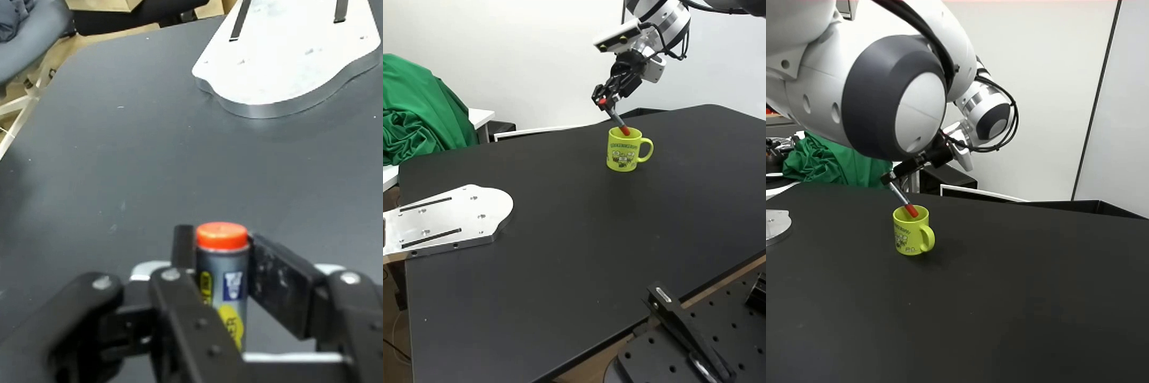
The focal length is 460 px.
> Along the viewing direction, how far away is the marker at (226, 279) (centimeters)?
Around 12.8 cm
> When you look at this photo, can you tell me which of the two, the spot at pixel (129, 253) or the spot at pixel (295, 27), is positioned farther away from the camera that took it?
The spot at pixel (295, 27)
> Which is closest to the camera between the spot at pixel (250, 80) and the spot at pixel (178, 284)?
The spot at pixel (178, 284)
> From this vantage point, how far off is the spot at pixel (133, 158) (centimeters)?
Around 48.6 cm
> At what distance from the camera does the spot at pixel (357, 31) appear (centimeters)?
Around 46.9 cm
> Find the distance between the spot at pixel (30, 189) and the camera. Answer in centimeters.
Around 51.0 cm
